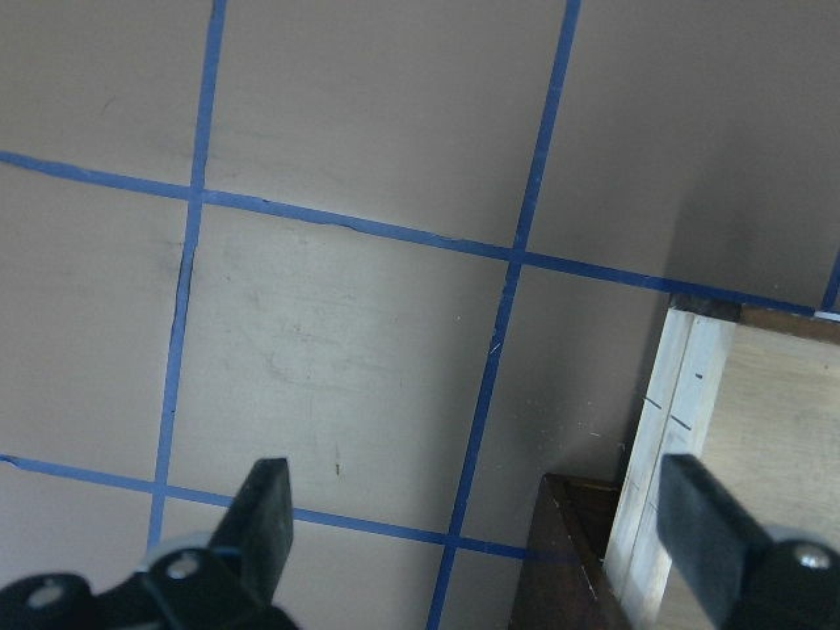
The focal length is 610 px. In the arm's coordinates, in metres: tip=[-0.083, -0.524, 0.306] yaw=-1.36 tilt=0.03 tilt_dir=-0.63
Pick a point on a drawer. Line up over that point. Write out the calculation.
Drawer: pixel (567, 558)
Spot straight below the gripper: (445, 290)
Gap right in the image ≈ 0.074 m
Gap up in the image ≈ -0.161 m
Image right, in the arm's axes = (cos(yaw), sin(yaw)) = (cos(-1.36), sin(-1.36)) = (0.209, -0.978)
Image up, in the arm's axes = (-sin(yaw), cos(yaw)) = (0.978, 0.209)
Move = gap right × image right + gap up × image up = 0.074 × (0.209, -0.978) + (-0.161) × (0.978, 0.209) = (-0.142, -0.106) m
Goal = tip + move = (-0.083, -0.524) + (-0.142, -0.106) = (-0.225, -0.630) m
Length of the move = √((-0.142)² + (-0.106)²) = 0.177 m
Lined up already (within 0.02 m)? 0.177 ≥ 0.02, so no
